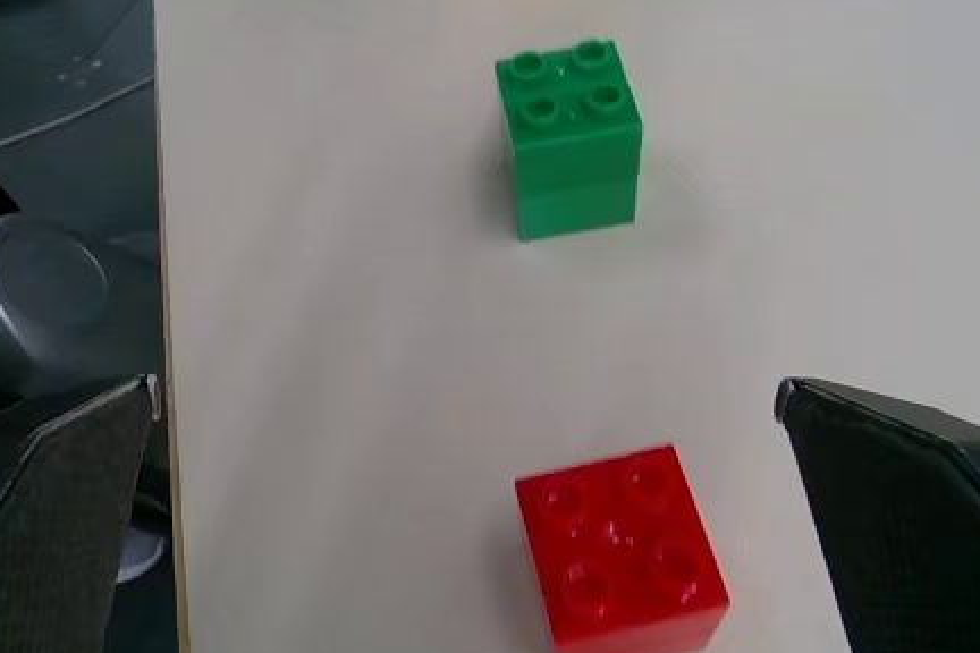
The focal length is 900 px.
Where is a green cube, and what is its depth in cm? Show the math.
Pixel: (575, 125)
Edge pixels: (562, 51), (588, 226)
Span in pixels = √((588 - 562)² + (226 - 51)²) = 177 px
True span ≈ 4.4 cm
Depth = focal length × true span / span in pixels = 900 × 4.4 / 177 = 22.4 cm
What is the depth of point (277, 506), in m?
0.207
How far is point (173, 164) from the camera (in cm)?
27.6
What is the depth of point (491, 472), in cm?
20.2
